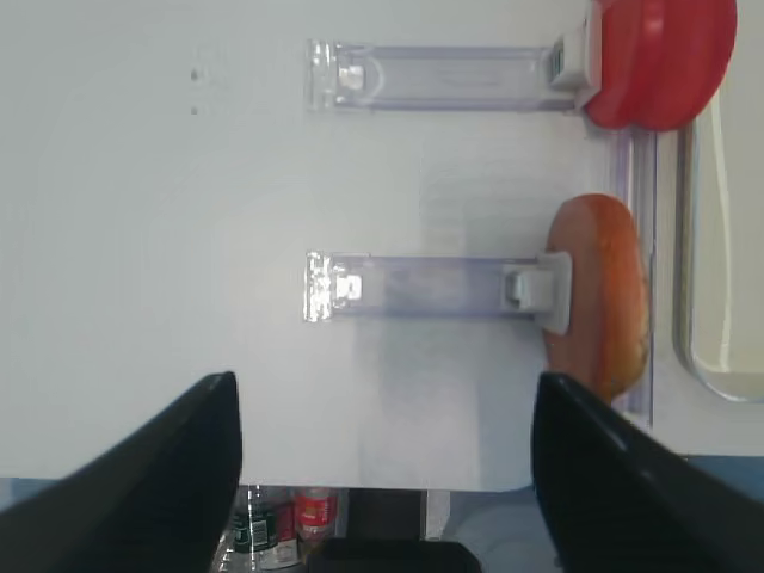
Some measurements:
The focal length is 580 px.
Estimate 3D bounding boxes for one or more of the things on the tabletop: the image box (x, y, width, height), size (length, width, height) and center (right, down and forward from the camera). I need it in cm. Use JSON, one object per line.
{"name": "clear plastic rail", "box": [304, 252, 268, 80], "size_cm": [12.8, 3.6, 5.3], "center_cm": [2.1, 0.2, 29.5]}

